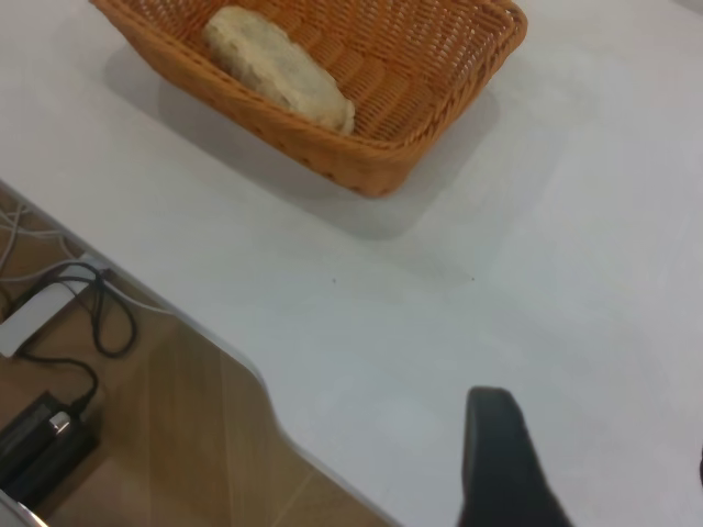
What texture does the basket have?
It has a woven, wicker-like texture.
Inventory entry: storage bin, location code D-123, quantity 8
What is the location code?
D-123
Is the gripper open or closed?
The gripper looks open, with a wide gap between its dark fingers.
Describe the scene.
A white tabletop holds an orange-brown woven basket with a pale, bread-like item inside. Below the table's edge, a white power strip, cables and a black box lie on a brown wooden-looking floor. Dark gripper parts show at the lower right.
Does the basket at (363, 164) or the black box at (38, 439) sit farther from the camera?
The black box
